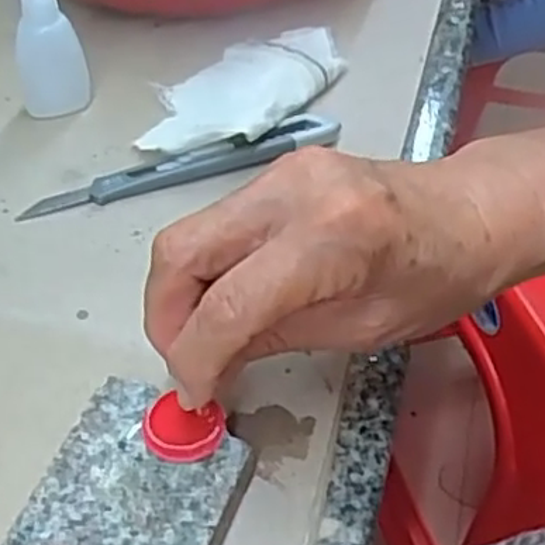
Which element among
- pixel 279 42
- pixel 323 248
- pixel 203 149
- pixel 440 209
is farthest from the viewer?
pixel 279 42

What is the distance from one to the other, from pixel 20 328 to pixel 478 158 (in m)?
0.186

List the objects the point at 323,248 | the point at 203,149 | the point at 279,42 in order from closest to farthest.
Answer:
the point at 323,248
the point at 203,149
the point at 279,42

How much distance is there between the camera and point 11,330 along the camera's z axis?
33.8cm

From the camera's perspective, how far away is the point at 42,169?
410mm

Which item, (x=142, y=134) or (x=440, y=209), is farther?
(x=142, y=134)

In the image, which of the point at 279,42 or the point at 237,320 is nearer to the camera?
the point at 237,320

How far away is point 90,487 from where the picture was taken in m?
0.273

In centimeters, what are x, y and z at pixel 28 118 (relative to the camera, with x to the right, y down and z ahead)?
(-12.6, -7.9, 43.6)

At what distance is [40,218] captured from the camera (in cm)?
38.3

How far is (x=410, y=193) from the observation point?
0.267 metres

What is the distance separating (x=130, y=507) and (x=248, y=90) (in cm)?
23.3

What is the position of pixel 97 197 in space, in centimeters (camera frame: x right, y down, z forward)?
(-8.1, -3.4, 39.1)

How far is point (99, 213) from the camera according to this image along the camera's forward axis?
38.7cm

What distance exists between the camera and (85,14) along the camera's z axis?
481 mm

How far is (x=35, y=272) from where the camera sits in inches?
14.17

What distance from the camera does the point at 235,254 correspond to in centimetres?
26.2

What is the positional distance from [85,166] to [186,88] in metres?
0.075

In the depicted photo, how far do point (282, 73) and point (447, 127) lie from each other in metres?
0.085

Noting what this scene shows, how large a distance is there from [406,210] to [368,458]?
0.096 meters

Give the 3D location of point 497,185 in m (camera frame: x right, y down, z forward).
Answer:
(0.073, -0.029, 0.291)

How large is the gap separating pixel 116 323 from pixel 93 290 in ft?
0.074

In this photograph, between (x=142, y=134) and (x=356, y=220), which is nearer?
(x=356, y=220)
